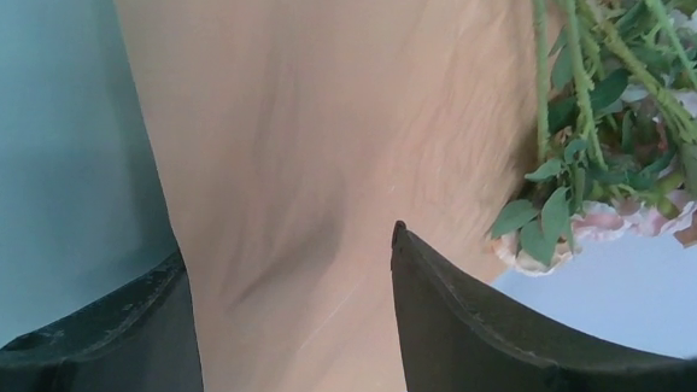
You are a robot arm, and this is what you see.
Depth-wise, along the approach, the crinkled tan kraft paper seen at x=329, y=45 lies in front of the fingers by 4.5 centimetres.
With respect to the gripper tips, the lateral displacement of the crinkled tan kraft paper is 0.7 centimetres to the right.
